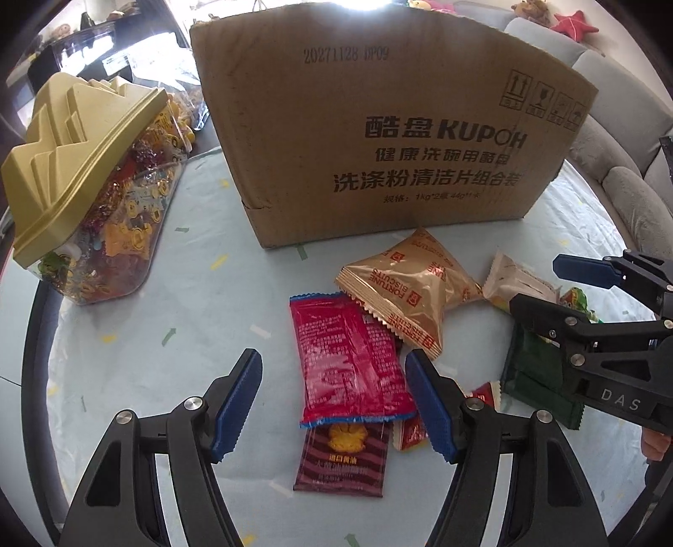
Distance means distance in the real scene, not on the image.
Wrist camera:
Going straight from the spot at (269, 497) to the spot at (364, 335) covers 11 cm.
Going straight from the spot at (451, 81) to the spot at (152, 371) covers 23 cm.
Going straight from the spot at (290, 154) to the spot at (498, 395) covers 17 cm.
Along the camera's viewing axis, the spot at (498, 395) is 11 cm out.
The spot at (290, 154) lies at roughly 11 cm from the camera.
